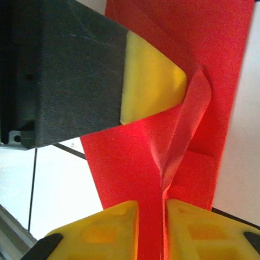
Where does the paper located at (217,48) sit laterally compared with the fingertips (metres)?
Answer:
right 0.032
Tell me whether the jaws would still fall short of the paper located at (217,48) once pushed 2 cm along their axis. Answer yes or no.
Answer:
yes
